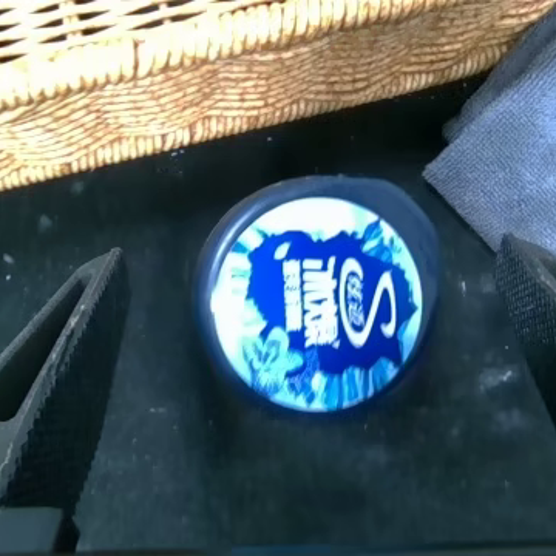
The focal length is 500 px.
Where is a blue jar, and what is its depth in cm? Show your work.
Pixel: (317, 269)
Edge pixels: (196, 294), (436, 294)
Span in the image = 436 - 196 = 240 px
Physical span: about 4.6 cm
Depth = focal length * physical span / span in the image = 500 * 4.6 / 240 = 9.6 cm
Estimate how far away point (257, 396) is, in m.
0.095
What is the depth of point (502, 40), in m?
0.163
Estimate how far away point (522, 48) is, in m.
0.157
